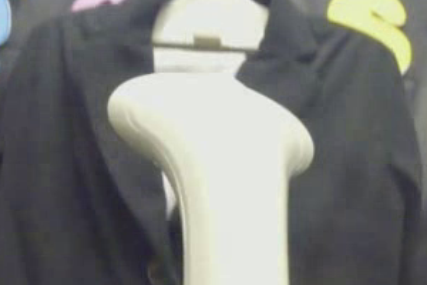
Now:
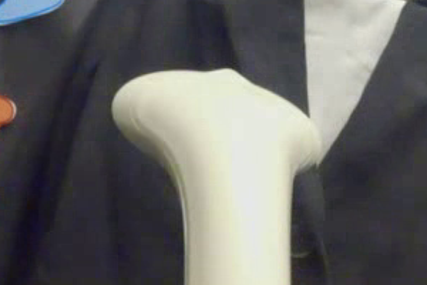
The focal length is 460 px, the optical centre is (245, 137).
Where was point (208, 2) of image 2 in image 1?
[76, 87]
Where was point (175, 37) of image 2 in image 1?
[55, 118]
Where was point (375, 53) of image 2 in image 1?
hidden
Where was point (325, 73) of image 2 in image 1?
hidden
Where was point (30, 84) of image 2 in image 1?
out of view
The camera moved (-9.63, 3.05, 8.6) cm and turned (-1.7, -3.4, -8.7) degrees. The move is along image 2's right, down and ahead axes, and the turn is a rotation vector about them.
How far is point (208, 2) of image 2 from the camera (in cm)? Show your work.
Match in image 1: (76, 87)
Lens distortion: too large to triangulate
Depth by eye ~ 34.0 cm
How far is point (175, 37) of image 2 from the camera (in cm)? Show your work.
Match in image 1: (55, 118)
Lens distortion: too large to triangulate
Depth by eye ~ 33.2 cm
